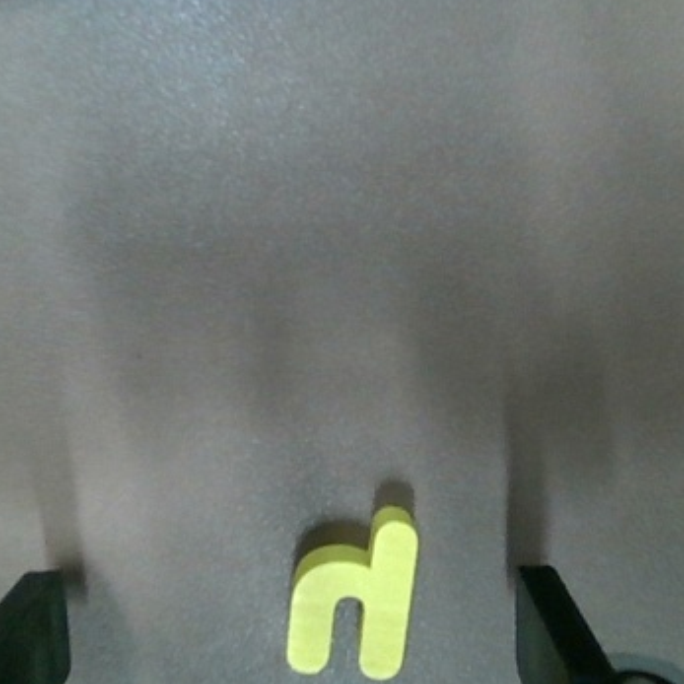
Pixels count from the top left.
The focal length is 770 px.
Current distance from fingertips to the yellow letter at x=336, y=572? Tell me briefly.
It's 0.021 meters.

